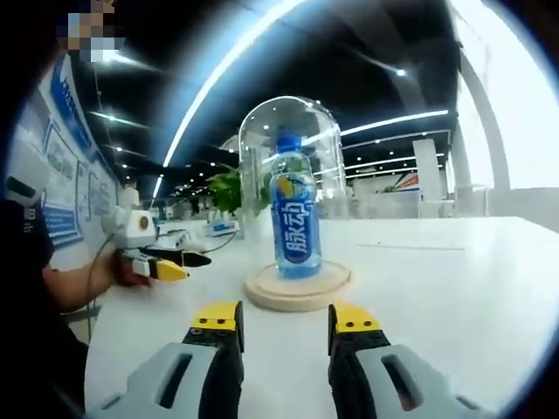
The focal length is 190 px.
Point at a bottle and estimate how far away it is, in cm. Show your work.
Position in the image: (292, 182)
Opposite edges: (272, 208), (315, 205)
Size in the image = sqrt((315 - 272)^2 + (208 - 205)^2) = 43 px
Actual size: about 5.9 cm
Depth = focal length * actual size / size in the image = 190 * 5.9 / 43 = 26.1 cm
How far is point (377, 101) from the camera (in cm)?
274.2
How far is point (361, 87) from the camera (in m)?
2.434
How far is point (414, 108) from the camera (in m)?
2.708
